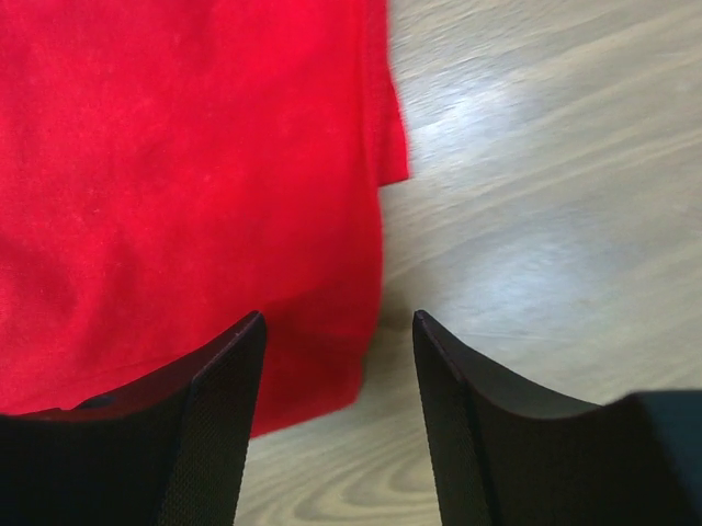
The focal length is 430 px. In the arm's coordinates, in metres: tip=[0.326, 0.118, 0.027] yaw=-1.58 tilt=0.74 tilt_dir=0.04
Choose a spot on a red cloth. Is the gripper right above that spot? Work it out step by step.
Red cloth: at (199, 148)
Where the gripper would land: (338, 316)
Offset right in the image ≈ -0.047 m
Offset up in the image ≈ 0.060 m
Image right, in the arm's axes = (cos(yaw), sin(yaw)) = (cos(-1.58), sin(-1.58)) = (-0.009, -1.000)
Image up, in the arm's axes = (-sin(yaw), cos(yaw)) = (1.000, -0.009)
Move = offset right × image right + offset up × image up = -0.047 × (-0.009, -1.000) + 0.060 × (1.000, -0.009) = (0.060, 0.046) m
Target = tip + move = (0.326, 0.118) + (0.060, 0.046) = (0.386, 0.164) m
Distance to move = √(0.060² + 0.046²) = 0.076 m
Lined up (within 0.02 m)? 0.076 ≥ 0.02, so no
